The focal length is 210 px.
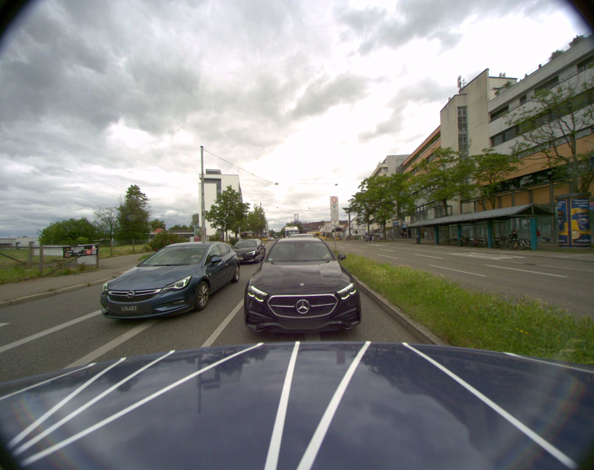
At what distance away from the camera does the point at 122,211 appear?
1792 inches

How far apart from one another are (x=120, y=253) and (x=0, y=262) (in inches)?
250

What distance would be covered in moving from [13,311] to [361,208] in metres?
41.8

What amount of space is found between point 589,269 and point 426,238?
3006cm

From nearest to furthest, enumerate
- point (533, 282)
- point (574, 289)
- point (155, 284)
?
point (155, 284)
point (574, 289)
point (533, 282)

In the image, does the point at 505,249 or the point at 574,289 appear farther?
the point at 505,249

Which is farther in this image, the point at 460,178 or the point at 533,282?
the point at 460,178

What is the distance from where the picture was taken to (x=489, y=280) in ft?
25.2

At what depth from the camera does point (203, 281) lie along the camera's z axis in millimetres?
4633

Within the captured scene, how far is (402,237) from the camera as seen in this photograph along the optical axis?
1886 inches

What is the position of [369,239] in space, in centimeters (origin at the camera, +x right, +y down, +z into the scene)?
(1444, 36, 4240)

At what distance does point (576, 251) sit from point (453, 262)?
10.3 m

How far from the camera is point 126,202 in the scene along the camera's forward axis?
45.8m

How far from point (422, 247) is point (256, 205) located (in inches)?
1664

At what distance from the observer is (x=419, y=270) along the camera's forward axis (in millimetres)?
9726

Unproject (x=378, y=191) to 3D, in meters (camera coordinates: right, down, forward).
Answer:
(13.67, -7.71, 35.49)

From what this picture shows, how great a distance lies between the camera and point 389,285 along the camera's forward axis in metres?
5.15

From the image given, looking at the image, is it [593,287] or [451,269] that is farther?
[451,269]

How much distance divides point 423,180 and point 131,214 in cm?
5921

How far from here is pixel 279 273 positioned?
155 inches

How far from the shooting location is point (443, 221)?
79.0 ft

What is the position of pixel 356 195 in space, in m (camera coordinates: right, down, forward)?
(12.40, -8.75, 44.15)

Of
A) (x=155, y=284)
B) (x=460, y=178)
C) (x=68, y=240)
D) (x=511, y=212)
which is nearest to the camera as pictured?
(x=155, y=284)
